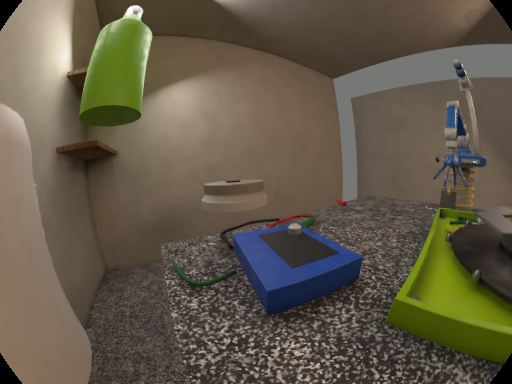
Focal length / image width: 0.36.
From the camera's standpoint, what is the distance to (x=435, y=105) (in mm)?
2040

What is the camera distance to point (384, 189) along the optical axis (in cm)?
347.8

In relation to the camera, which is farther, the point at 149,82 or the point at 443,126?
the point at 443,126

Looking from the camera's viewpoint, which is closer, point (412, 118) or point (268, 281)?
point (268, 281)

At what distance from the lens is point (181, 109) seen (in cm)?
171.4

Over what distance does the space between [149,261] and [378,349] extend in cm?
210.9

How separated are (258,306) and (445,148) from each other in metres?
4.20

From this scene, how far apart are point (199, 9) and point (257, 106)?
1.43 metres

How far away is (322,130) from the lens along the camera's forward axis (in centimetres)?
280.9

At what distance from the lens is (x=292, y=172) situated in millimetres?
2539

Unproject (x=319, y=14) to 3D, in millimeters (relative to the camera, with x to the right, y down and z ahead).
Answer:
(708, -1978, 1248)

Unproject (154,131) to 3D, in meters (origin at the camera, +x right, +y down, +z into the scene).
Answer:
(-1.044, -0.622, 1.603)

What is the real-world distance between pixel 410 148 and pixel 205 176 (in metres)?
3.96

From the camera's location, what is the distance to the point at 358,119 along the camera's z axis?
3.80 meters

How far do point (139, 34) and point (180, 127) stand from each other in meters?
1.15

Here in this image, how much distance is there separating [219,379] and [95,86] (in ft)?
3.75

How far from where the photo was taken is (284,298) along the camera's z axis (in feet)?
0.80

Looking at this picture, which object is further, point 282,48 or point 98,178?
point 282,48

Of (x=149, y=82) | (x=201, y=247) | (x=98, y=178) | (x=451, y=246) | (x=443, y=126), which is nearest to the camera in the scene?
(x=451, y=246)

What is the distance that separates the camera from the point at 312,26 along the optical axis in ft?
4.88

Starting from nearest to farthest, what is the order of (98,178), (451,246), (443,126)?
(451,246) → (98,178) → (443,126)

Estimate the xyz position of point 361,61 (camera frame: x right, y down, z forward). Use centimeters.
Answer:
(173.7, -214.9, 209.9)

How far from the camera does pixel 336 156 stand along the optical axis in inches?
119.93
